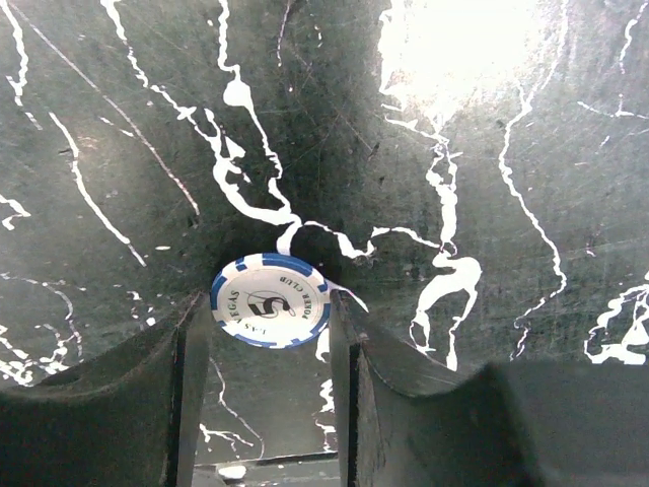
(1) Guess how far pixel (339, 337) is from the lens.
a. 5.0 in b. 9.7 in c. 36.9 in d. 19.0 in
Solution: a.
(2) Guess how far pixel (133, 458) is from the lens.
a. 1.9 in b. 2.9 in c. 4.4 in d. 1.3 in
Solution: b.
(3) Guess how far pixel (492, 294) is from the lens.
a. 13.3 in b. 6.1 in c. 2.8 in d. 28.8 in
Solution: b.
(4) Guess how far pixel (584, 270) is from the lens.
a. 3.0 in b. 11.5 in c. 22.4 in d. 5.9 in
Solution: d.
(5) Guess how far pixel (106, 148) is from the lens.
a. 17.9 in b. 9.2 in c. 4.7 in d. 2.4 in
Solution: c.
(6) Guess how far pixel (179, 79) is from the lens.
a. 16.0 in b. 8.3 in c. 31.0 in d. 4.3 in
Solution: d.
